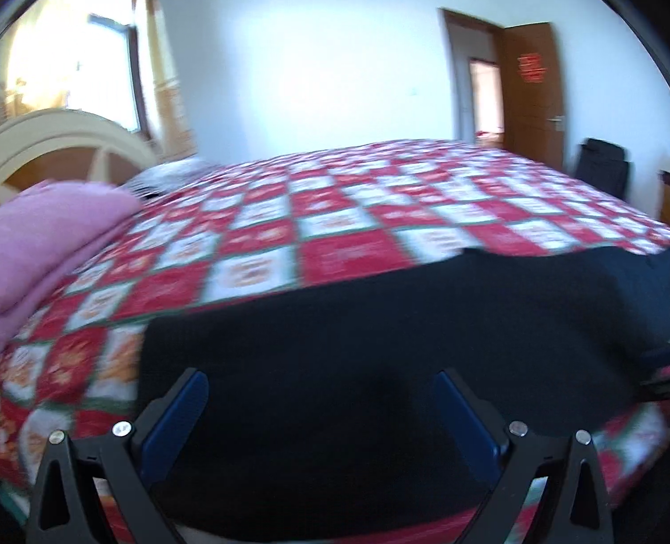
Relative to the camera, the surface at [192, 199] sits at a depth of 61 centimetres.
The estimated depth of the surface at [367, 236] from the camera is 28 centimetres.
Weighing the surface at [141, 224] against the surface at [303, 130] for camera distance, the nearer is the surface at [141, 224].
